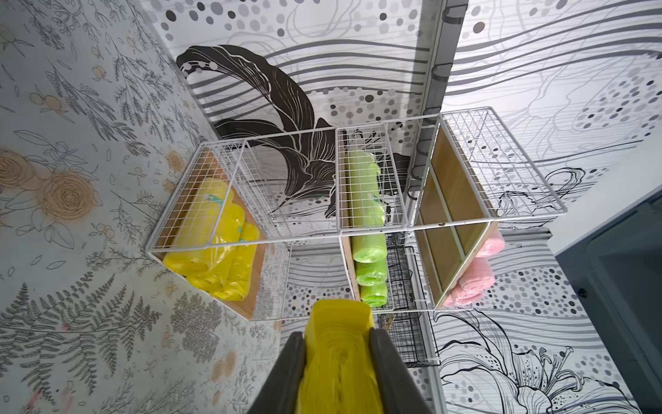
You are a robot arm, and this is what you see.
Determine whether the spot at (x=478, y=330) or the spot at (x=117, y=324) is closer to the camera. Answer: spot at (x=117, y=324)
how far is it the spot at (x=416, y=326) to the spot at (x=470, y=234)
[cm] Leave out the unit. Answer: 50.8
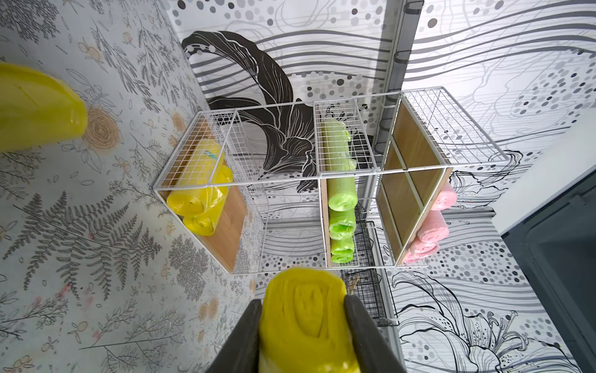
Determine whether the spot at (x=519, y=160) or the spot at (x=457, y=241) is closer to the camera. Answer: spot at (x=519, y=160)
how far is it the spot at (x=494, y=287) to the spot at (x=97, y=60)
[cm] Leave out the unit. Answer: 109.2
